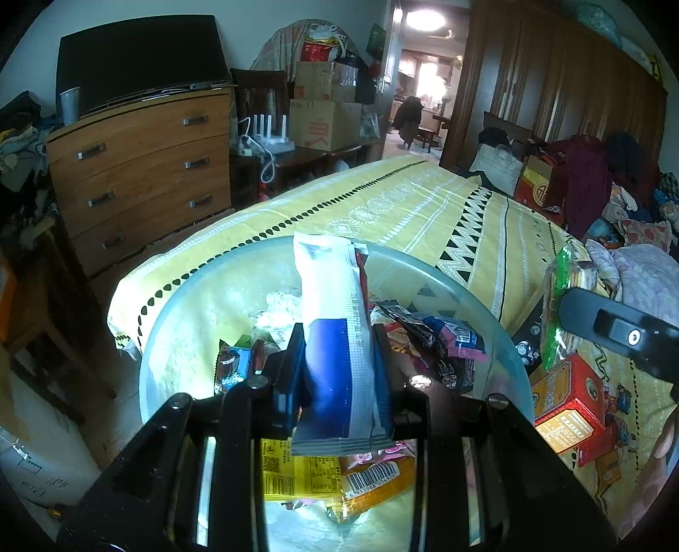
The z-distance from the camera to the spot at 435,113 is 3.744 m.
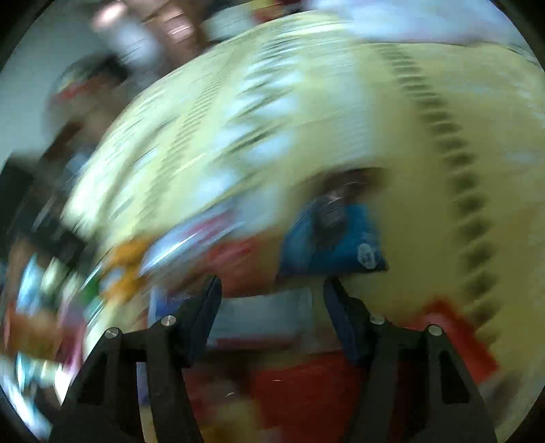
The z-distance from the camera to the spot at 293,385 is 0.099 m.
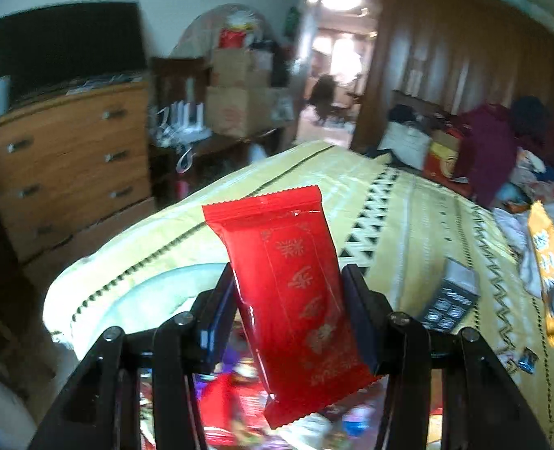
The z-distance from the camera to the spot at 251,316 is 0.101 m.
